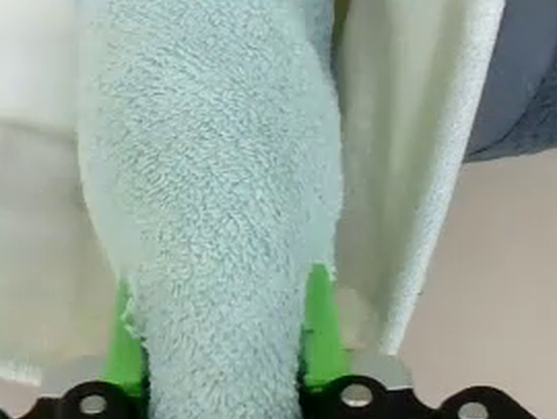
Find the distance between the green towel at (207, 89) and the camera. In inches, please.
Around 5.4 inches.

how much behind the spot at pixel (126, 48) is the spot at pixel (372, 145)
In inches, please.
About 2.4 inches.

Give me the depth of the spot at pixel (219, 223). In inches, please.
It's about 5.0 inches away.

